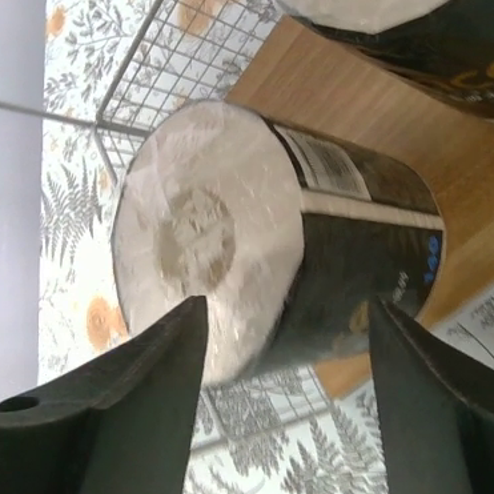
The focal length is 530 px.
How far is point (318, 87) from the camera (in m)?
0.280
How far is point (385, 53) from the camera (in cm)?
14.8
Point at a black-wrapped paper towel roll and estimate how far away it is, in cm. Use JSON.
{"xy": [272, 220], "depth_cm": 15.7}
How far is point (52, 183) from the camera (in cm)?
51.3
